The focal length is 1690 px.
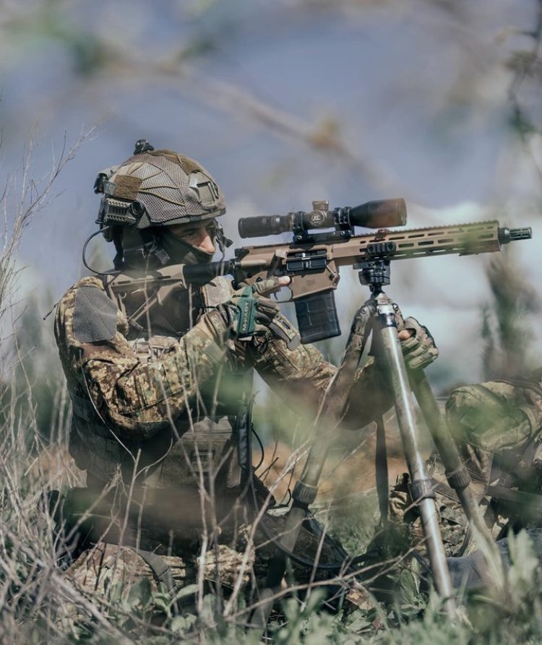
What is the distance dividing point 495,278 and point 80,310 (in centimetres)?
264

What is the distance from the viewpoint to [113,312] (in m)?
8.82

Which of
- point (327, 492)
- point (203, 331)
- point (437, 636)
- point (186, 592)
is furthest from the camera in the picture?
point (327, 492)

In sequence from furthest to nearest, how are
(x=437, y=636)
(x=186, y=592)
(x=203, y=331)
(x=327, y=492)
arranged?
1. (x=327, y=492)
2. (x=203, y=331)
3. (x=186, y=592)
4. (x=437, y=636)

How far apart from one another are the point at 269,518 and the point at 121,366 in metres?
1.33

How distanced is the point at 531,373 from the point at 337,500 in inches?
104

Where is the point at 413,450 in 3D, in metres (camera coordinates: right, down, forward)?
(0.60, 0.54, 7.16)

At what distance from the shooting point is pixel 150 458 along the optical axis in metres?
8.85

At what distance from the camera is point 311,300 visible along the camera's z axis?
8.76 meters

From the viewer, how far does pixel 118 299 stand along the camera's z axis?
9.27m

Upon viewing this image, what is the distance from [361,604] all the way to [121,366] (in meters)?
1.70

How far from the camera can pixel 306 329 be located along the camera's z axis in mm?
8656

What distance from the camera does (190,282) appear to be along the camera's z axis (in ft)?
29.8

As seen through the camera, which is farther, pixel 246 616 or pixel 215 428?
pixel 215 428

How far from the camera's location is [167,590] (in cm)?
791

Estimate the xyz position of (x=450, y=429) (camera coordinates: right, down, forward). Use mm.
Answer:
(948, 564, 8922)

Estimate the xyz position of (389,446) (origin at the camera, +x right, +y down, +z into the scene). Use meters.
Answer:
(1.10, 1.15, 15.67)

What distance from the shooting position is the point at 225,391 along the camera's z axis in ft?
29.9

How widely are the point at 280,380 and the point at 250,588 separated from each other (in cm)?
150

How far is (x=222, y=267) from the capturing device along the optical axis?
891cm

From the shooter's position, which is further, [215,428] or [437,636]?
[215,428]

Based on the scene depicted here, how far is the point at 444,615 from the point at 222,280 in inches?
144
